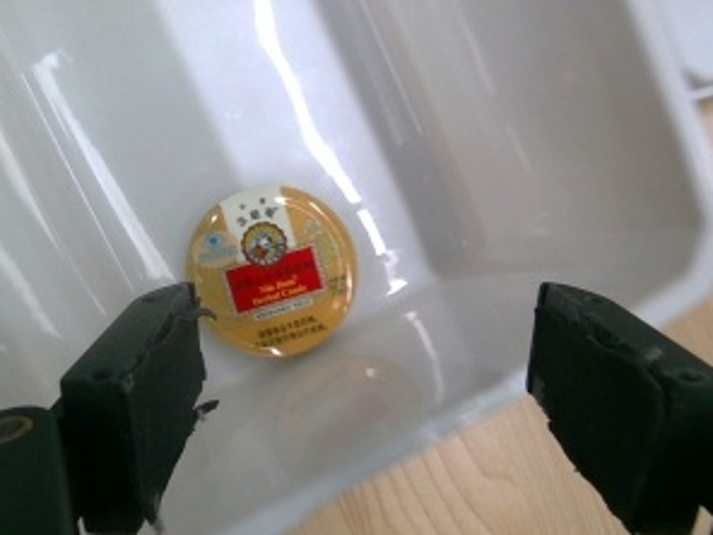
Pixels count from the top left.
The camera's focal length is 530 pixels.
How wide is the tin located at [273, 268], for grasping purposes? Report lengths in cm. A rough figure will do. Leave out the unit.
7
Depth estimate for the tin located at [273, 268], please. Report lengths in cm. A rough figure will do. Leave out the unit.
22
